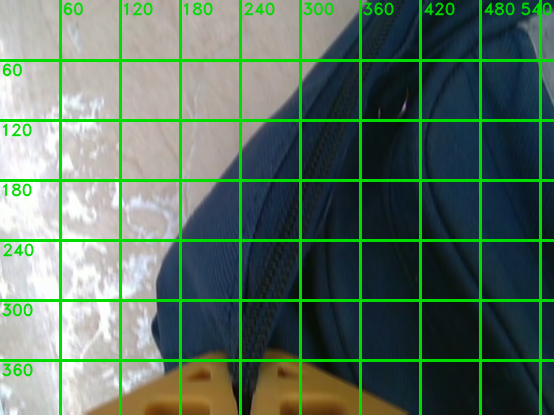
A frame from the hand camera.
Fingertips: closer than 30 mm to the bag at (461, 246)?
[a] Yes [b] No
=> b
